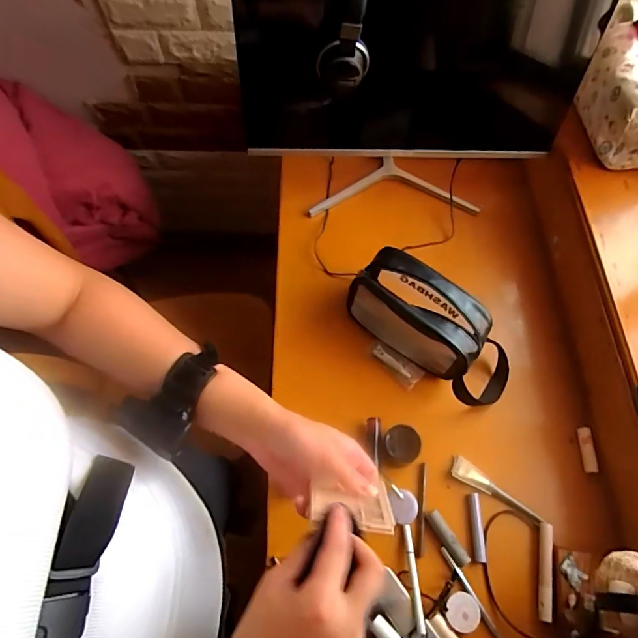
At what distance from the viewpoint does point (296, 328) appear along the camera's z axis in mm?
737

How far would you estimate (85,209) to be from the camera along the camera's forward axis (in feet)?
3.254

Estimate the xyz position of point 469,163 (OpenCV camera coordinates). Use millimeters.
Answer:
(287, -296, 858)

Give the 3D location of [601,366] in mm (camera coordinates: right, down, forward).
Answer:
(424, 71, 667)

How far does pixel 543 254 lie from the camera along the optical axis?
2.682 feet

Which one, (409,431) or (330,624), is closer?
(330,624)

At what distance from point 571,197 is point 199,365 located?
2.214ft

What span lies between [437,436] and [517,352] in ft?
0.756

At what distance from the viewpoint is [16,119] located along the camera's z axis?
37.17 inches

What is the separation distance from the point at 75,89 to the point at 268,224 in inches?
23.32

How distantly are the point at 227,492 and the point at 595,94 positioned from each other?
2.968ft

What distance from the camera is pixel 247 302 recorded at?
42.55 inches

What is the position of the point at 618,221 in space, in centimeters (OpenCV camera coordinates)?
(47.6, -15.6, 70.9)

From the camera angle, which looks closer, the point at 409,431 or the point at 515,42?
the point at 409,431

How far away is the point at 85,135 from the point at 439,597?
3.628 feet

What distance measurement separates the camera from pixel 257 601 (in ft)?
1.048

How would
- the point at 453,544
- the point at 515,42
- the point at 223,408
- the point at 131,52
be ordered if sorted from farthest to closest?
the point at 515,42 → the point at 131,52 → the point at 453,544 → the point at 223,408

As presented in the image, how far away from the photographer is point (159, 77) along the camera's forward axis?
1.049 meters

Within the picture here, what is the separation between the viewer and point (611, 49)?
69.8cm

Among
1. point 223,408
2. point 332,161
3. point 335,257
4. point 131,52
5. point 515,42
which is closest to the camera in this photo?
point 223,408

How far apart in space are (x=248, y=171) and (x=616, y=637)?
1221 millimetres

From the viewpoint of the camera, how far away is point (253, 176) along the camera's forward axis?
1287mm
